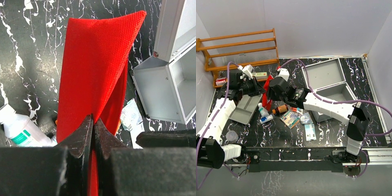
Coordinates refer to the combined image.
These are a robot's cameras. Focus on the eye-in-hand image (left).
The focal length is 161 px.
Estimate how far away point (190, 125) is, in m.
0.642
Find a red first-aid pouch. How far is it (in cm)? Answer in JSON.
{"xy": [94, 65], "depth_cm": 13.5}
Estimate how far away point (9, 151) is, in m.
0.033
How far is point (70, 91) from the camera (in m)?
0.170
